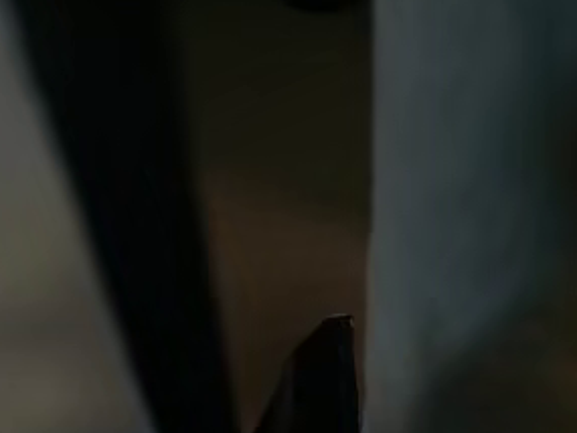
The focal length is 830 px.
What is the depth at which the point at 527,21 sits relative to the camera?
47mm

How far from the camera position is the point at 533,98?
48 mm

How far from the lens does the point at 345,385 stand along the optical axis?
0.085 m

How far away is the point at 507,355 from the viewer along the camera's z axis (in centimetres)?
5.4

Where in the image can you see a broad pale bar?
(501, 288)
